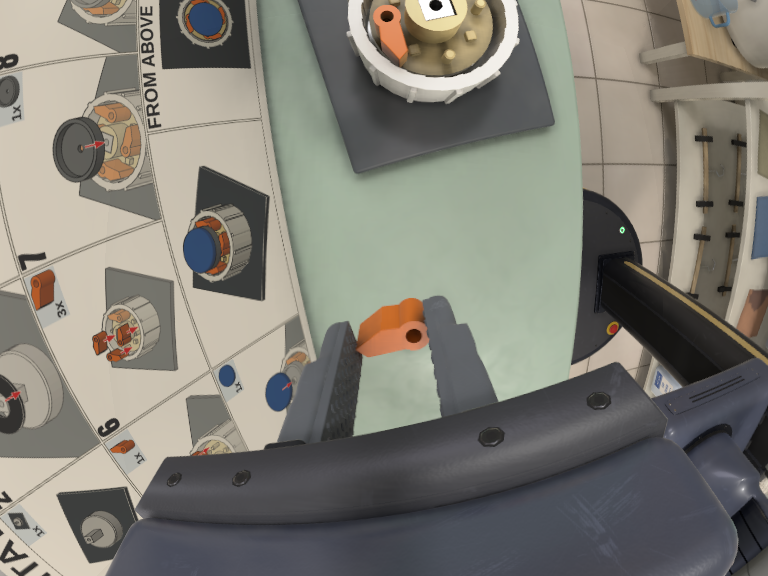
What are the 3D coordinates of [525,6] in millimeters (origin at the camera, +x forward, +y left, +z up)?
(190, -104, 208)

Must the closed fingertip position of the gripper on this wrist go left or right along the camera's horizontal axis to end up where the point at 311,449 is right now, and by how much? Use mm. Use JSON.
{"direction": "left", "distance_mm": 18}

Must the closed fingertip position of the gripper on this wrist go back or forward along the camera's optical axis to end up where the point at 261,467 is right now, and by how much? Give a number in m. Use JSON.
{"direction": "back", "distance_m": 0.091}

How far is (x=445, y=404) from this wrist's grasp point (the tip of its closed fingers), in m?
0.071

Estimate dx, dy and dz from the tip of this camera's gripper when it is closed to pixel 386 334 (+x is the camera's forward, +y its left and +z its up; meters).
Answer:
(-0.008, 0.002, -0.001)

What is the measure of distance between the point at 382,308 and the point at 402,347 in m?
0.024

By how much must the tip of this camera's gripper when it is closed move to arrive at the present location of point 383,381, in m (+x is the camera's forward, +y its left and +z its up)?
(0.158, 0.004, -0.066)

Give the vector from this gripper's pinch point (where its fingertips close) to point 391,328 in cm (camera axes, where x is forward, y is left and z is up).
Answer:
(-0.9, 0.0, 0.1)

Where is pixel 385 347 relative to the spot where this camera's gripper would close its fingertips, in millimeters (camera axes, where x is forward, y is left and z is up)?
(-6, 3, -7)

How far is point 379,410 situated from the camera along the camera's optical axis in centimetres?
32.7

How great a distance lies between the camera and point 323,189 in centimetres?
25.0

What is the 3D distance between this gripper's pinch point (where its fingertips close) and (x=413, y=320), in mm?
14

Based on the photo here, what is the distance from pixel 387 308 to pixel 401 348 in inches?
0.91

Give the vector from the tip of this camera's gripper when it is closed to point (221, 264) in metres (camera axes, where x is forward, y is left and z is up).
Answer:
(0.056, 0.107, 0.033)

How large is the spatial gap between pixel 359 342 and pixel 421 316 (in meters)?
0.029

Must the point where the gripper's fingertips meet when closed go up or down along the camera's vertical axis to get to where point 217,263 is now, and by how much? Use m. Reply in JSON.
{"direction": "up", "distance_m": 0.034}

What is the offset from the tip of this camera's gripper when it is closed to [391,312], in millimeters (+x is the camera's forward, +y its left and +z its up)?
(5, 0, 7)

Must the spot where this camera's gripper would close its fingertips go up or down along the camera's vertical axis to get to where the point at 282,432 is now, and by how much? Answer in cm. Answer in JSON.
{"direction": "down", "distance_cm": 2.3}

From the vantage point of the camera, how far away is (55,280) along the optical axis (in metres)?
0.121

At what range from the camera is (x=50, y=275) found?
0.390 feet
